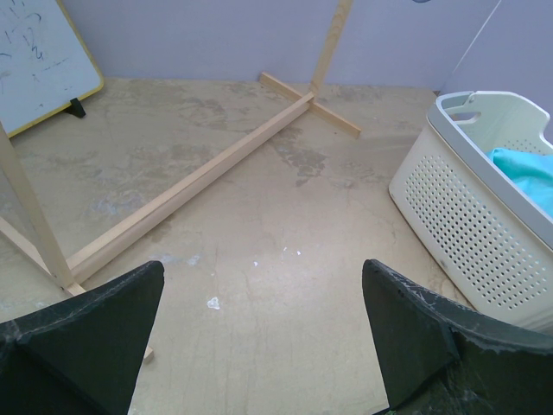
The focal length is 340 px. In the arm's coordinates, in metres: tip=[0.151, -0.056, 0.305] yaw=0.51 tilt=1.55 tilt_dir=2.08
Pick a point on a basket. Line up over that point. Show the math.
Basket: at (486, 233)
Where the gripper would land: (209, 404)
Error right in the picture ≈ 0.349 m
Error up in the picture ≈ 0.201 m
Picture right, in the arm's axes = (cos(yaw), sin(yaw)) = (cos(0.51), sin(0.51)) = (0.873, 0.488)
Picture up, in the arm's axes = (-sin(yaw), cos(yaw)) = (-0.488, 0.873)
Move = error right * picture right + error up * picture up = 0.349 * (0.873, 0.488) + 0.201 * (-0.488, 0.873) = (0.207, 0.346) m
New position = tip + move = (0.151, -0.056) + (0.207, 0.346) = (0.358, 0.290) m
Distance to move = sqrt(0.207^2 + 0.346^2) = 0.403 m
Lined up before moving (within 0.02 m)? 0.403 >= 0.02, so no
